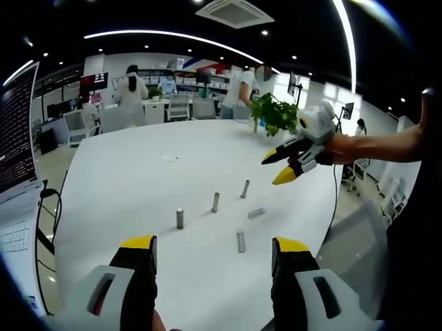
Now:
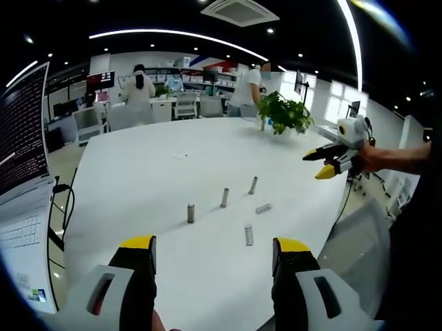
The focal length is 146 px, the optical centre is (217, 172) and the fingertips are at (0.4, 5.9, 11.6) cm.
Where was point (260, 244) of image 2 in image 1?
[253, 249]
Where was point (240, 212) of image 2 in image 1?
[232, 216]
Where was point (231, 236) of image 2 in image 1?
[222, 242]
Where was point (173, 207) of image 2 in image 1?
[163, 211]
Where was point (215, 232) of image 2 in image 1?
[206, 238]
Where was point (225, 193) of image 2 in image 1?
[216, 197]
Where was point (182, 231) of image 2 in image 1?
[172, 236]
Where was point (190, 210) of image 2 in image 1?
[180, 216]
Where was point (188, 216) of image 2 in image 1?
[177, 222]
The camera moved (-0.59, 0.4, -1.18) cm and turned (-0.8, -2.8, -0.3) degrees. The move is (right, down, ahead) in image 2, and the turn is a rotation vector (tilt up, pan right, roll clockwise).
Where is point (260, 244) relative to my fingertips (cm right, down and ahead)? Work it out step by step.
In image 1: (253, 249)
Lens distortion: too large to triangulate
Depth by eye ~ 28.6 cm
Right of the camera ~ 9.4 cm
Down from the camera ~ 16.0 cm
Offset = (right, down, depth) - fingertips = (9.4, 16.0, 28.6) - (0.4, 5.9, 11.6) = (9.0, 10.1, 17.0) cm
Between the fingers? no
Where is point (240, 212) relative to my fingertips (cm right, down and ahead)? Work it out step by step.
In image 1: (232, 216)
Lens distortion: small
Without the rotation = (232, 216) rotated by (0.8, 2.8, 0.3) degrees = (239, 214)
Disparity in y = 214 - 212 = 2 px, too small to triangulate
Depth by eye ~ 36.7 cm
Right of the camera ~ 6.0 cm
Down from the camera ~ 10.4 cm
Offset = (right, down, depth) - fingertips = (6.0, 10.4, 36.7) - (0.4, 5.9, 11.6) = (5.6, 4.5, 25.1) cm
Between the fingers? no
